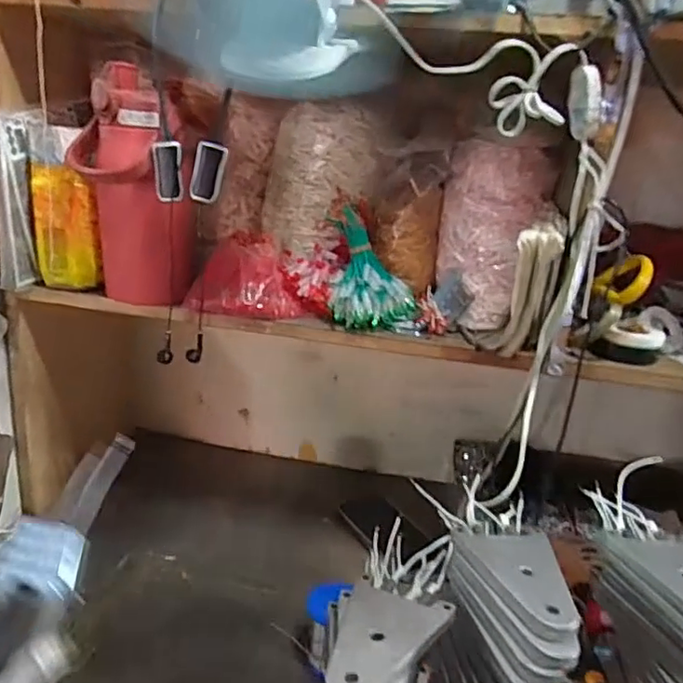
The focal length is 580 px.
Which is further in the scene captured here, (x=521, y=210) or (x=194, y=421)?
(x=194, y=421)

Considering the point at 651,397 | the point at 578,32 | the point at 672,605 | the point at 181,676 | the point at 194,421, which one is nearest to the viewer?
the point at 672,605

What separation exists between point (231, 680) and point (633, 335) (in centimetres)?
49.8

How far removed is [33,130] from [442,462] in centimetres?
67.4

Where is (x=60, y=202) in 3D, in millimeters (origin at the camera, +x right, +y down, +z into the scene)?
(-288, -142, 594)

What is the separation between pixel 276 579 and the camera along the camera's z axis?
26.14 inches

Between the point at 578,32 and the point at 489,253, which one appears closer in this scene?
the point at 578,32

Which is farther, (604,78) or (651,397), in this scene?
(651,397)

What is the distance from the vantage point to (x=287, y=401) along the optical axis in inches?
34.88

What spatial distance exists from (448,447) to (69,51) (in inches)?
26.96

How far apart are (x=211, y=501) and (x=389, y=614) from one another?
1.576ft

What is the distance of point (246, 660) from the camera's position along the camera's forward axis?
0.548 meters

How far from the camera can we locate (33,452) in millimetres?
708

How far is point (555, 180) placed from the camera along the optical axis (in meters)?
0.638

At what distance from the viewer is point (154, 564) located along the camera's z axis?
67.6 cm

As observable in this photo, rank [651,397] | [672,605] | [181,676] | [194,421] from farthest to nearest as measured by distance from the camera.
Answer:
[194,421]
[651,397]
[181,676]
[672,605]

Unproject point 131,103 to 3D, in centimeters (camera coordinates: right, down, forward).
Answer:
(-19.8, -22.4, 54.7)

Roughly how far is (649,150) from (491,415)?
0.383m

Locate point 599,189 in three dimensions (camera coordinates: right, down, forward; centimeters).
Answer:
(21.5, -12.7, 48.4)

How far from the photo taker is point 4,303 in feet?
2.125

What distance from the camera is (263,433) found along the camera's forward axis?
2.997 ft

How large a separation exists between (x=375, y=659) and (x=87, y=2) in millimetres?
594

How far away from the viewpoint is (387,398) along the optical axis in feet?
2.737
